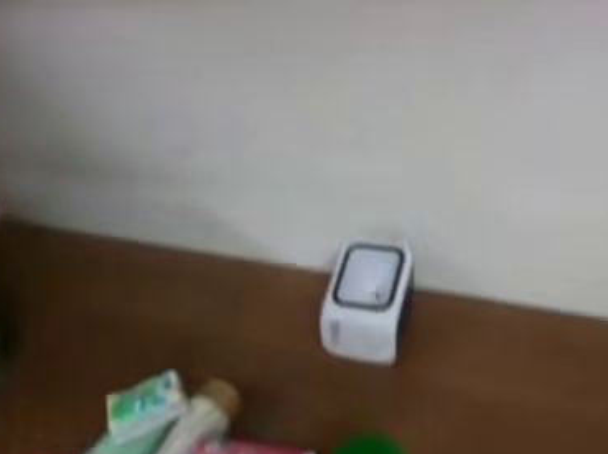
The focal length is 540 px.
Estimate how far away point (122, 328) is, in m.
0.73
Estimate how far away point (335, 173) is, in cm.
63.9
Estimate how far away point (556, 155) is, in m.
0.52
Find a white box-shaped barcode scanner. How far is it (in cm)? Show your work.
Position in the image: (369, 288)
Edge pixels: (354, 360), (379, 242)
Span in pixels = √((379 - 354)² + (360 - 242)²) = 121 px
True span ≈ 14.1 cm
Distance = focal length × true span / span in pixels = 540 × 14.1 / 121 = 62.9 cm
